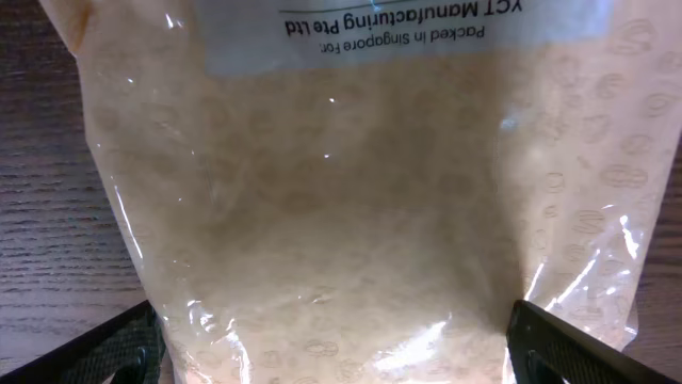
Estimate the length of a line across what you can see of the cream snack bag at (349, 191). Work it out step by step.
Real size ≈ 12.5 cm
Edge pixels: (108, 191), (663, 191)
Size in pixels = 663 − 108 = 555 px
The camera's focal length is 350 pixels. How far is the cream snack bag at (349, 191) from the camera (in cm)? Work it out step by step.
Depth = focal length × real size ÷ size in pixels = 350 × 12.5 ÷ 555 = 7.9 cm
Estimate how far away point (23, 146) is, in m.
0.088
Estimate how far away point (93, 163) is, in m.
0.091
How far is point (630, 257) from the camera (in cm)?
8.7
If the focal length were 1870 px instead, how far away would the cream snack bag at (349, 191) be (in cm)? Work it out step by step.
Depth = focal length × real size ÷ size in pixels = 1870 × 12.5 ÷ 555 = 42.1 cm
